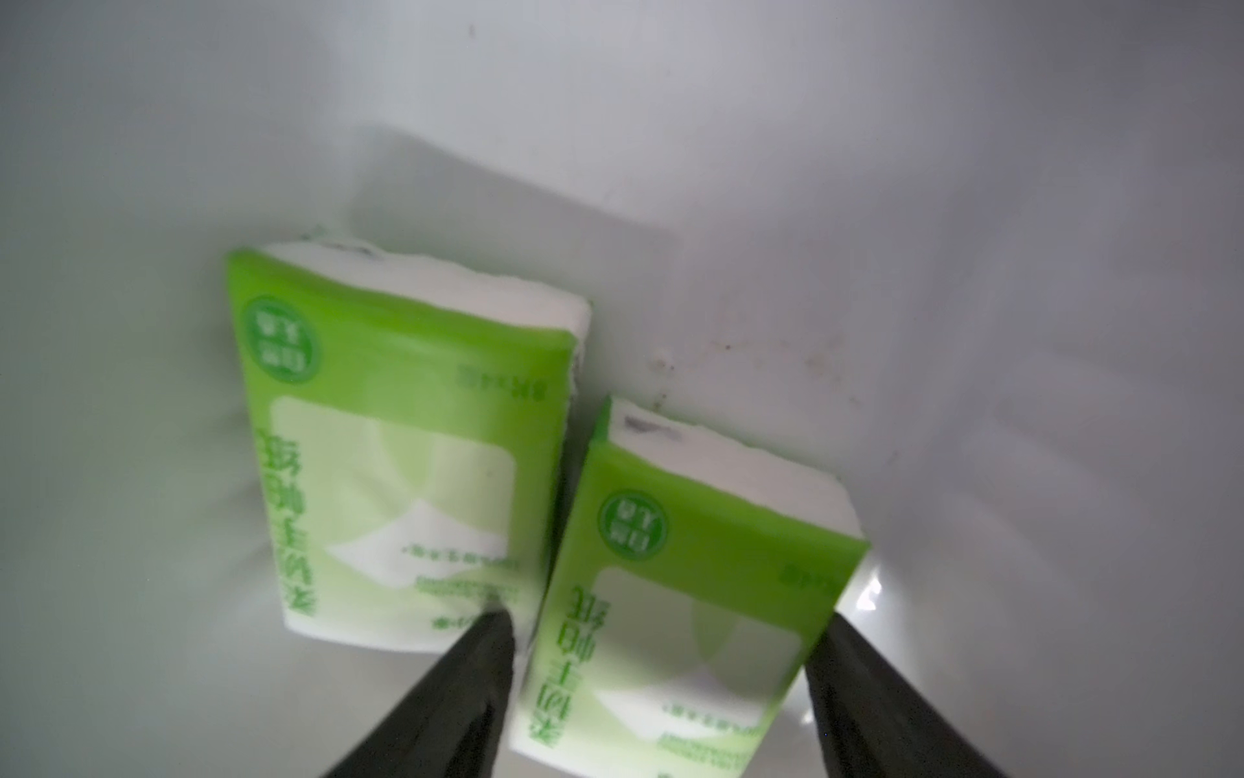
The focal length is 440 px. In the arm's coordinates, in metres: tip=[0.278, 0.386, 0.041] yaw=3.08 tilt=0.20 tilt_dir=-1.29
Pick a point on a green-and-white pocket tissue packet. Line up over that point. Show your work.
Green-and-white pocket tissue packet: at (408, 360)
Going straight down, the gripper lands at: (662, 643)
Error right in the image ≈ -0.043 m
Error up in the image ≈ 0.058 m
Image right, in the arm's axes = (cos(yaw), sin(yaw)) = (cos(3.08), sin(3.08)) = (-0.998, 0.062)
Image up, in the arm's axes = (-sin(yaw), cos(yaw)) = (-0.062, -0.998)
Move = error right × image right + error up × image up = -0.043 × (-0.998, 0.062) + 0.058 × (-0.062, -0.998) = (0.039, -0.061) m
New position = tip + move = (0.278, 0.386) + (0.039, -0.061) = (0.317, 0.325) m
Length of the move = √(0.039² + (-0.061)²) = 0.072 m
Lined up already (within 0.02 m)? 0.072 ≥ 0.02, so no
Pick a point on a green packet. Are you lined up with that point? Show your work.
Green packet: at (714, 546)
Going straight down, the gripper lands at: (662, 643)
Error right in the image ≈ 0.009 m
Error up in the image ≈ 0.028 m
Image right, in the arm's axes = (cos(yaw), sin(yaw)) = (cos(3.08), sin(3.08)) = (-0.998, 0.062)
Image up, in the arm's axes = (-sin(yaw), cos(yaw)) = (-0.062, -0.998)
Move = error right × image right + error up × image up = 0.009 × (-0.998, 0.062) + 0.028 × (-0.062, -0.998) = (-0.011, -0.027) m
New position = tip + move = (0.278, 0.386) + (-0.011, -0.027) = (0.267, 0.359) m
Length of the move = √((-0.011)² + (-0.027)²) = 0.029 m
Lined up (within 0.02 m)? 0.029 ≥ 0.02, so no
